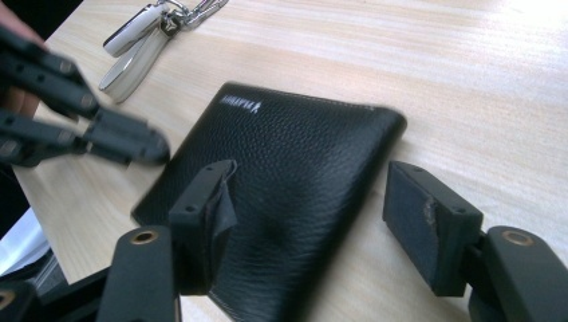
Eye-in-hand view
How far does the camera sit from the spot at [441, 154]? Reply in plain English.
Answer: Looking through the camera, the spot at [441, 154] is about 4.7 in away.
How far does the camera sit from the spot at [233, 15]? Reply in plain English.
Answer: Looking through the camera, the spot at [233, 15] is about 9.2 in away.
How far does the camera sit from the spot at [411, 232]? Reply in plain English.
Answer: Looking through the camera, the spot at [411, 232] is about 3.2 in away.
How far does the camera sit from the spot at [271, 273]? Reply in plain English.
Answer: Looking through the camera, the spot at [271, 273] is about 4.3 in away.
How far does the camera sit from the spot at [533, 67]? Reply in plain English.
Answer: Looking through the camera, the spot at [533, 67] is about 4.7 in away.
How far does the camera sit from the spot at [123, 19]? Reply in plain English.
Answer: Looking through the camera, the spot at [123, 19] is about 12.9 in away.
